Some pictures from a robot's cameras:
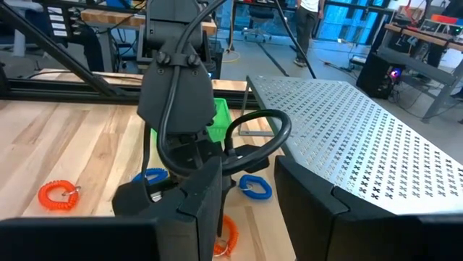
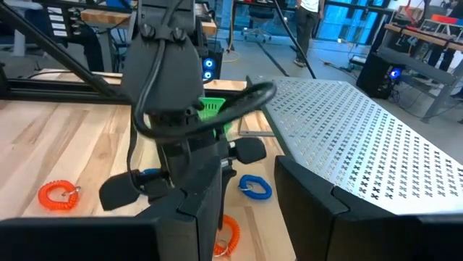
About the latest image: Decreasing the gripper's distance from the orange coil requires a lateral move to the left.
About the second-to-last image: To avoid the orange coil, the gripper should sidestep right.
